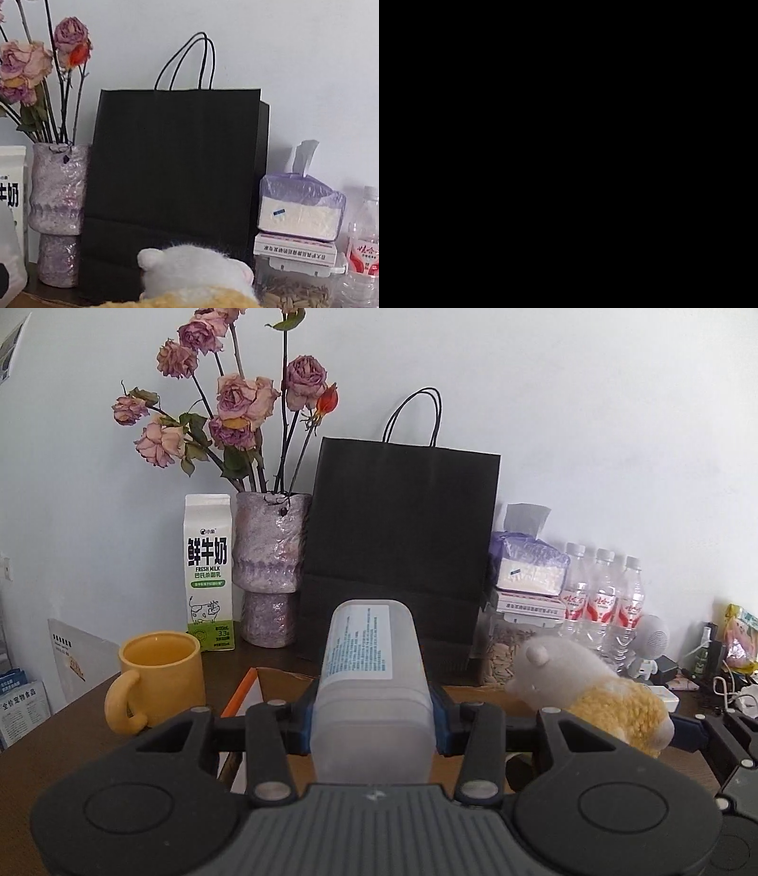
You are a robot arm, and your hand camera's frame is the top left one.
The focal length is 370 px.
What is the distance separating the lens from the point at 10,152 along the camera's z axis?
21.89 inches

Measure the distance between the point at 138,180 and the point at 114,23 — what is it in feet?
1.106

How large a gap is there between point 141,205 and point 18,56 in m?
0.280

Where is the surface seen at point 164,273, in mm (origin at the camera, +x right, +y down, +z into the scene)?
(-11, 54, 162)

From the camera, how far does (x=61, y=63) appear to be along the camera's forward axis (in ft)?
1.618

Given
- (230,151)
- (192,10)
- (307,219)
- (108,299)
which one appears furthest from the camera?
(192,10)

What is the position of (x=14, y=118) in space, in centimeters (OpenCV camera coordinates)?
(-28.6, -7.3, 56.4)

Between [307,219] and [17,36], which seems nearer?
[307,219]

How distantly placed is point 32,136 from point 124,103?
17.7 centimetres

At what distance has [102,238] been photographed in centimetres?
52.1

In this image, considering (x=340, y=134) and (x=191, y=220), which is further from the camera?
(x=340, y=134)

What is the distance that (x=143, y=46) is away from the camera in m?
0.640

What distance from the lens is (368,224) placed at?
0.473 m

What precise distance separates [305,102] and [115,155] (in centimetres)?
29.7

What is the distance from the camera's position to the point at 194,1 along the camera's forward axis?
615 millimetres

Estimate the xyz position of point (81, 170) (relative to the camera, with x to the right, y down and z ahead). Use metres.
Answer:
(-0.166, 0.021, 0.550)

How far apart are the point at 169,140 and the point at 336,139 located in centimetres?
25.0

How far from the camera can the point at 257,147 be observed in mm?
450

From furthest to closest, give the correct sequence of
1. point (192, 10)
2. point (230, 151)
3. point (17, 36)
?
point (17, 36) → point (192, 10) → point (230, 151)

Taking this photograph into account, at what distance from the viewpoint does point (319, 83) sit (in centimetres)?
53.9

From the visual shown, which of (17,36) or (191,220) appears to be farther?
(17,36)

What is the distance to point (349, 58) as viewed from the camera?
0.526m

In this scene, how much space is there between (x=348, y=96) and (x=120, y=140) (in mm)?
350
